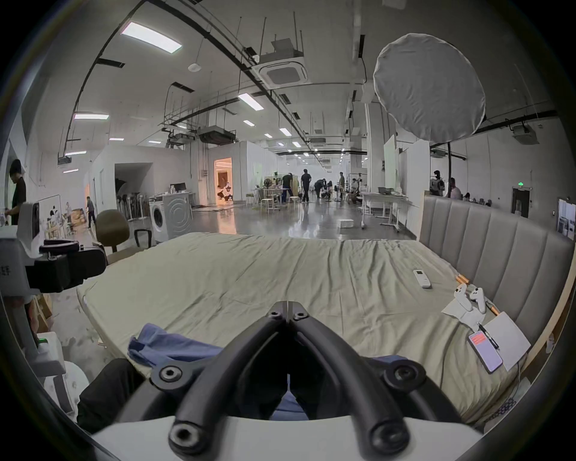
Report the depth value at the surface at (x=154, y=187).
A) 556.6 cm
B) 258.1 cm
A
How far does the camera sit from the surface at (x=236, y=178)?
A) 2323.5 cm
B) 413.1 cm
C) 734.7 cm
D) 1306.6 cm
C
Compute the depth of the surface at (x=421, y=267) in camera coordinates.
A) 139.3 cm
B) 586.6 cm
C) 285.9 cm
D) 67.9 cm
D
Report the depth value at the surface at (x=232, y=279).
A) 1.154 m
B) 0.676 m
B
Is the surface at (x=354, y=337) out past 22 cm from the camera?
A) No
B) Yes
B
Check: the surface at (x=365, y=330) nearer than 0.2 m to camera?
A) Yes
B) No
B
